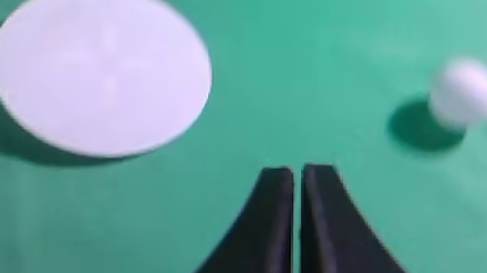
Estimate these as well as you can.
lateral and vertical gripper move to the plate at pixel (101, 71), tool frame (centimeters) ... 10.9 left and 6.9 down
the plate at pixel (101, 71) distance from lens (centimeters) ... 35.8
